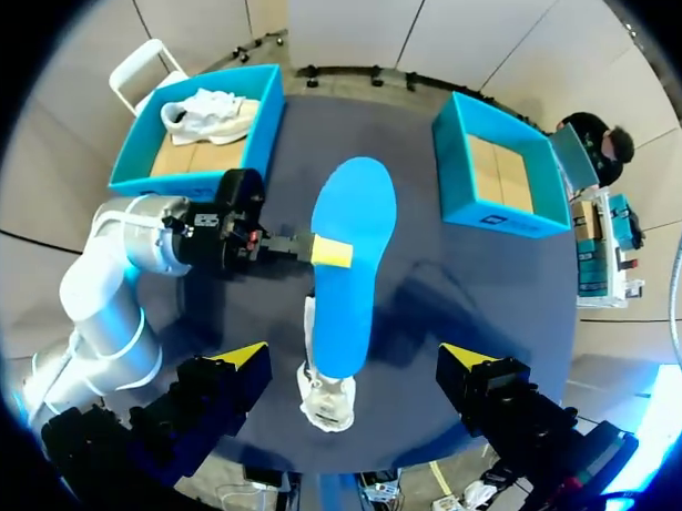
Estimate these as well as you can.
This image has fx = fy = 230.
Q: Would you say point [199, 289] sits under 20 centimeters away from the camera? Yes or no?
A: no
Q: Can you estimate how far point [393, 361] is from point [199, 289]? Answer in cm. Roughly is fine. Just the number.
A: 45
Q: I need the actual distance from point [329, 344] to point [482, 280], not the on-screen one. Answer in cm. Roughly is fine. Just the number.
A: 45
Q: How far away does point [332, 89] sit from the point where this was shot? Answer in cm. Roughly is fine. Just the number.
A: 142
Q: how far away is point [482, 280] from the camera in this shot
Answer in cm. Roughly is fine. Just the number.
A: 49
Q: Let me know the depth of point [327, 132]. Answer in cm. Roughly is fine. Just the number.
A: 51
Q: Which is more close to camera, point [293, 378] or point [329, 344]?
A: point [329, 344]
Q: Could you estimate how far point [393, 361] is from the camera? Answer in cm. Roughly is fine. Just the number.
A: 45
